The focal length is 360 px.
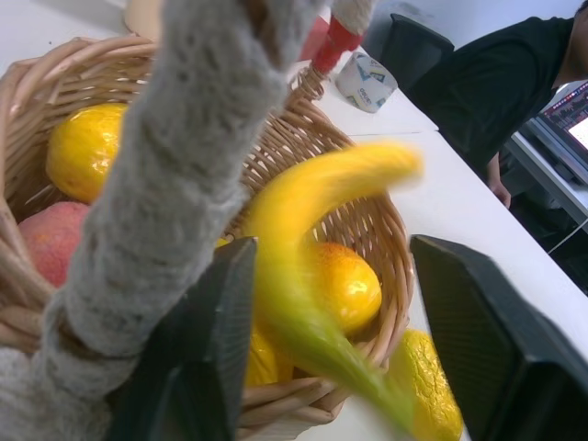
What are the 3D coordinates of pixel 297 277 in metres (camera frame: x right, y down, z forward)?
(0.001, 0.020, 0.129)

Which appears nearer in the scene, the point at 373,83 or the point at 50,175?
the point at 50,175

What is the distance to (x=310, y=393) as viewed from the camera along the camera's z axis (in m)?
0.126

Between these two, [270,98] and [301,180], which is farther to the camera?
[301,180]

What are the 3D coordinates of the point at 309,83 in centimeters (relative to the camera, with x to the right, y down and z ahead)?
(1.0, -9.1, 23.6)

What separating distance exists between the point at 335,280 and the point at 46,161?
0.501 ft

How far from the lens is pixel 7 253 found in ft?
0.322

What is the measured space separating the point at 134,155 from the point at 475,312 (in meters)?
0.067

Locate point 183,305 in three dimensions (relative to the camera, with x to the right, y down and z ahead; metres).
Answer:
(-0.020, 0.015, 0.065)

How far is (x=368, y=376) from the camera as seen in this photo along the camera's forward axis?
11.2 cm

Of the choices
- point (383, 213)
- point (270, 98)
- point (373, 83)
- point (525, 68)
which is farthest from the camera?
point (525, 68)

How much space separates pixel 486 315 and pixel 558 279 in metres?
0.587

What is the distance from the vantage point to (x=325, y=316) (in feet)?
0.400

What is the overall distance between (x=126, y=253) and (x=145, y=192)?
0.010 metres

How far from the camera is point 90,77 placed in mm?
165

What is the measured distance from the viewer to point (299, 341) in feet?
0.386

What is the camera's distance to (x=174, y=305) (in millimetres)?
66

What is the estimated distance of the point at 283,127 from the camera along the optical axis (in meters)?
0.250

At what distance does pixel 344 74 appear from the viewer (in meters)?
0.551

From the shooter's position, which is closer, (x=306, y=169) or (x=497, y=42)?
(x=306, y=169)

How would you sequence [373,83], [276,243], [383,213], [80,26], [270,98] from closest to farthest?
[270,98] < [276,243] < [383,213] < [80,26] < [373,83]

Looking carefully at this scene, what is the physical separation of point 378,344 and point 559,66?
110.1cm
